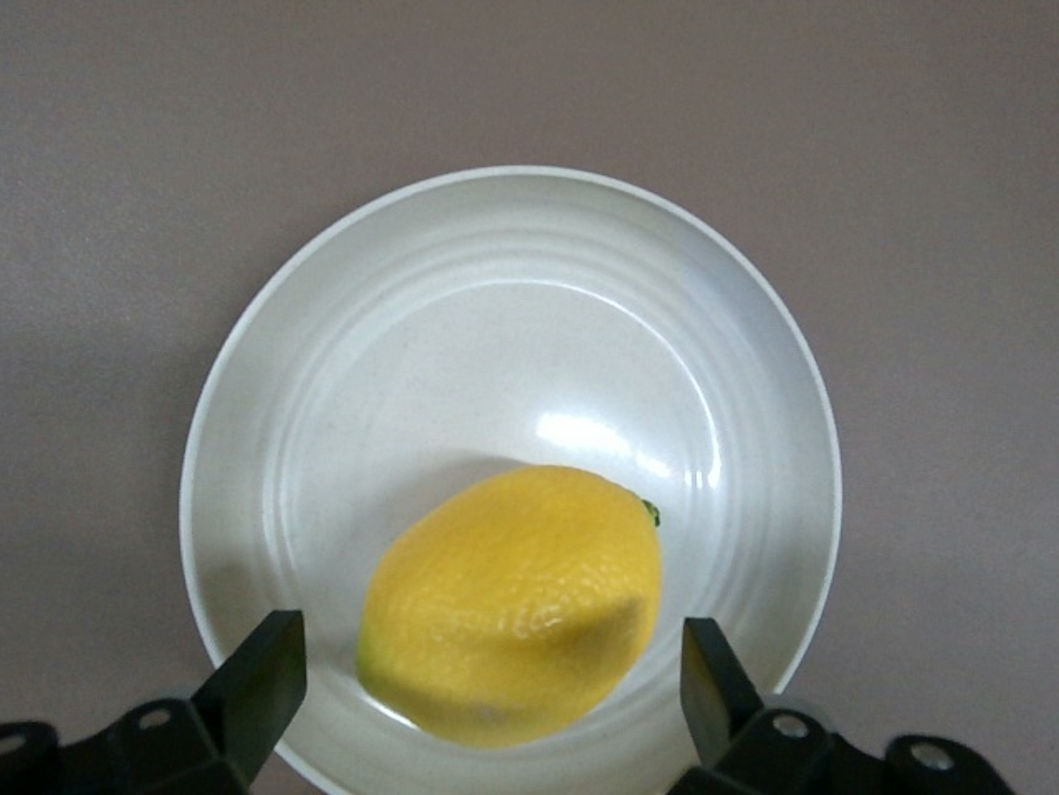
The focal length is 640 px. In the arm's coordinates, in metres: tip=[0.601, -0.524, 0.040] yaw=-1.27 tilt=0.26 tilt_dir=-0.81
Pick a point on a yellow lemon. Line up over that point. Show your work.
Yellow lemon: at (513, 605)
Spot straight below the gripper: (494, 647)
Gap right in the picture ~ 0.001 m
Gap up in the picture ~ 0.016 m
Picture right, in the arm's axes = (cos(yaw), sin(yaw)) = (cos(-1.27), sin(-1.27)) = (0.296, -0.955)
Picture up, in the arm's axes = (-sin(yaw), cos(yaw)) = (0.955, 0.296)
Move = gap right * picture right + gap up * picture up = 0.001 * (0.296, -0.955) + 0.016 * (0.955, 0.296) = (0.016, 0.004) m
Goal = tip + move = (0.601, -0.524) + (0.016, 0.004) = (0.617, -0.520) m
Length of the move = sqrt(0.016**2 + 0.004**2) = 0.016 m
Lined up before moving (within 0.02 m)? 0.016 < 0.02, so yes
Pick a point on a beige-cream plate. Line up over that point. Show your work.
Beige-cream plate: at (497, 298)
Spot straight below the gripper: (494, 647)
Gap right in the picture ~ 0.009 m
Gap up in the picture ~ 0.097 m
Picture right, in the arm's axes = (cos(yaw), sin(yaw)) = (cos(-1.27), sin(-1.27)) = (0.296, -0.955)
Picture up, in the arm's axes = (-sin(yaw), cos(yaw)) = (0.955, 0.296)
Move = gap right * picture right + gap up * picture up = 0.009 * (0.296, -0.955) + 0.097 * (0.955, 0.296) = (0.095, 0.020) m
Goal = tip + move = (0.601, -0.524) + (0.095, 0.020) = (0.696, -0.504) m
Length of the move = sqrt(0.095**2 + 0.020**2) = 0.097 m
Lined up before moving (within 0.02 m)? 0.097 >= 0.02, so no
